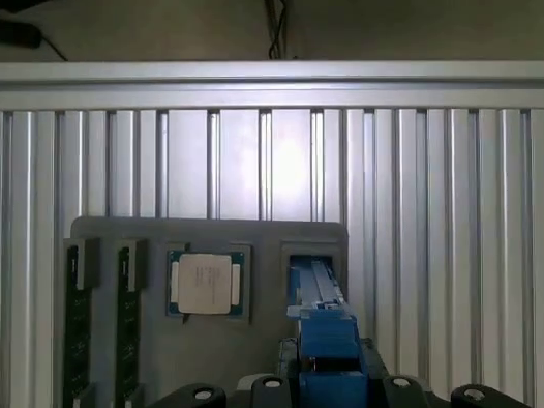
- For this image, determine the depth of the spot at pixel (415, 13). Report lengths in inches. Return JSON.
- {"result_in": 44.0}
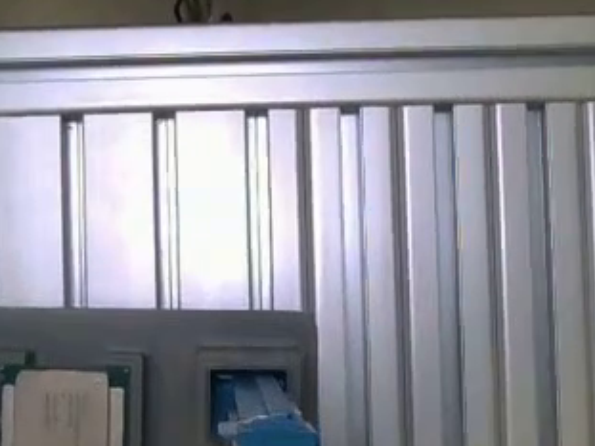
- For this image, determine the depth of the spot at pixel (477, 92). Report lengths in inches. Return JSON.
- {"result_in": 13.0}
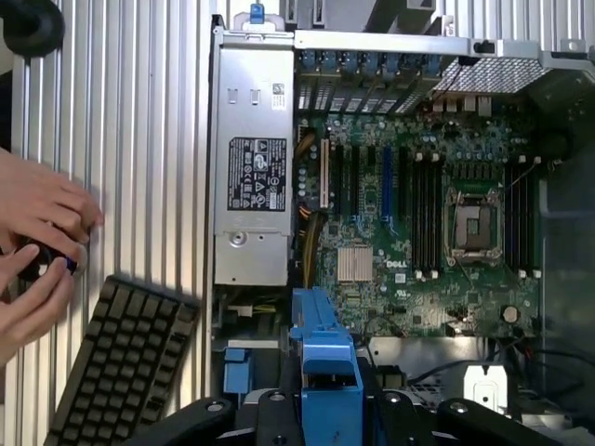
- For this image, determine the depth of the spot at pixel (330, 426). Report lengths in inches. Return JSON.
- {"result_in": 4.0}
